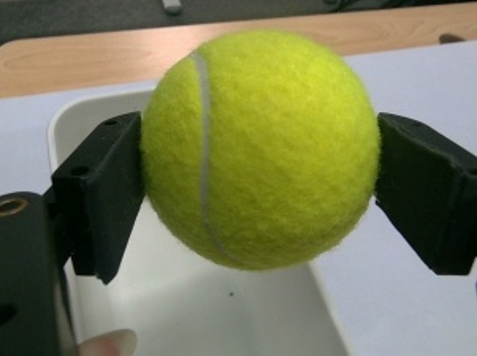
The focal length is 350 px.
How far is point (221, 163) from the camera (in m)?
0.082
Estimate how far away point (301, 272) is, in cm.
15.3
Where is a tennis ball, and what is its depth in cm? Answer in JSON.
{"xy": [260, 140], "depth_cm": 8.0}
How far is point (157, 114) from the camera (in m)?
0.093
